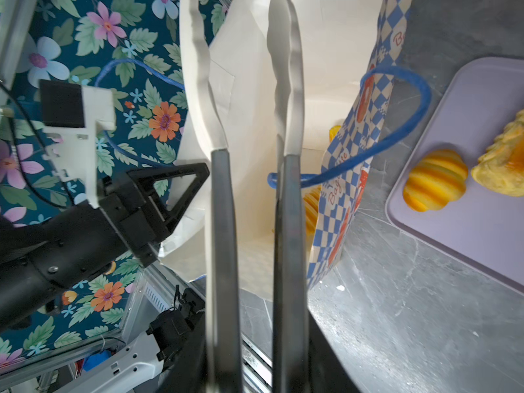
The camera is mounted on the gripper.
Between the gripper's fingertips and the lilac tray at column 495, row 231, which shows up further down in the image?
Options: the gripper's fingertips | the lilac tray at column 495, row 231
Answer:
the gripper's fingertips
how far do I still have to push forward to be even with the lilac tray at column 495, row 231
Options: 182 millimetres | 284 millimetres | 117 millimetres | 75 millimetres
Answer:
182 millimetres
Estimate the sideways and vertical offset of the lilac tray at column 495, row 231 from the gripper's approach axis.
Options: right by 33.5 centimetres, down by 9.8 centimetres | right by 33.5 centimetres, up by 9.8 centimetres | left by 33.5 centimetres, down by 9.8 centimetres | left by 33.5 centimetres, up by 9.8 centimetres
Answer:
right by 33.5 centimetres, down by 9.8 centimetres
